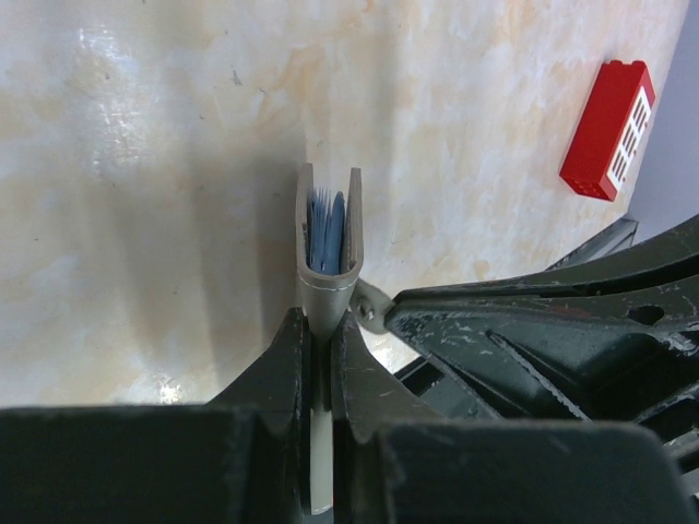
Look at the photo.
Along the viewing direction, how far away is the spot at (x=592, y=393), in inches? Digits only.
6.7
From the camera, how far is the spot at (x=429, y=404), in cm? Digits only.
35.3
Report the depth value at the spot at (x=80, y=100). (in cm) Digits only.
12.2
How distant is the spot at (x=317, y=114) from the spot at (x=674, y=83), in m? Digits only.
0.582
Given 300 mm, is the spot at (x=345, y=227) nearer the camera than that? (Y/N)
Y
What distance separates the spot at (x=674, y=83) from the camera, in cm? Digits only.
58.0
